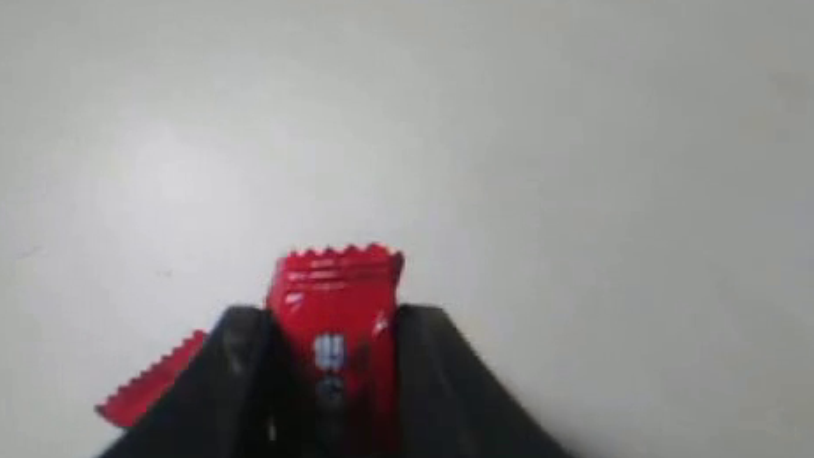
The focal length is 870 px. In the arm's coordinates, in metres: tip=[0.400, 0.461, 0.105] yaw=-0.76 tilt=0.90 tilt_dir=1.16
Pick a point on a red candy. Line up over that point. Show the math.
Red candy: at (335, 340)
Going straight down, the gripper lands at: (337, 369)
Error right in the image: about 0.005 m
Error up in the image: about 0.001 m
Image right, in the arm's axes = (cos(yaw), sin(yaw)) = (cos(-0.76), sin(-0.76)) = (0.725, -0.689)
Image up, in the arm's axes = (-sin(yaw), cos(yaw)) = (0.689, 0.725)
Move = error right * image right + error up * image up = 0.005 * (0.725, -0.689) + 0.001 * (0.689, 0.725) = (0.004, -0.003) m
New position = tip + move = (0.400, 0.461) + (0.004, -0.003) = (0.404, 0.458) m
Length of the move = sqrt(0.004^2 + (-0.003)^2) = 0.005 m
Lined up before the move (within 0.02 m)? 0.005 < 0.02, so yes
